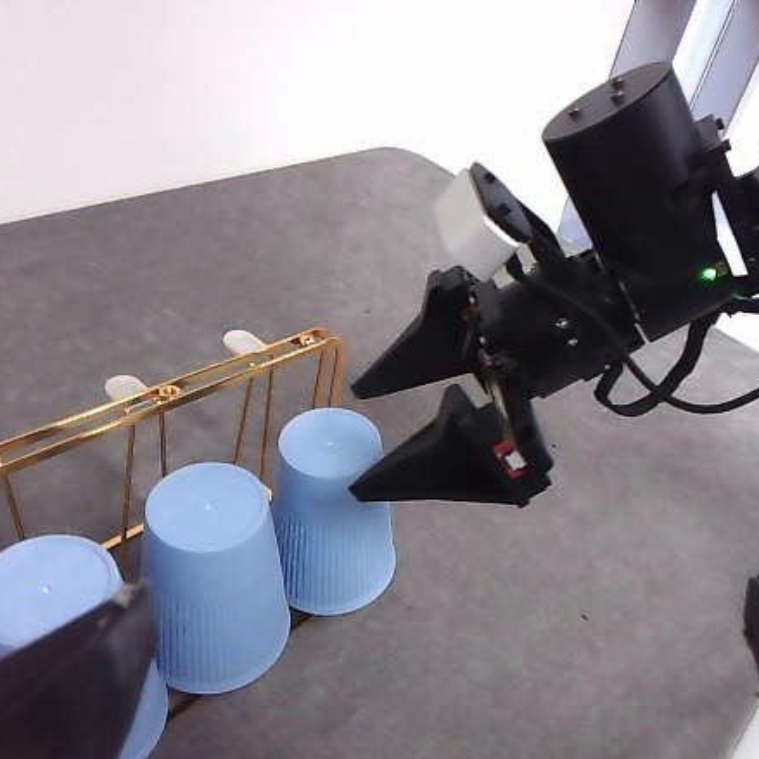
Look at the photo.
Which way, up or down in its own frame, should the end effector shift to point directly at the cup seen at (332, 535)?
down
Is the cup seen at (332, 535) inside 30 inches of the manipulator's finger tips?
yes
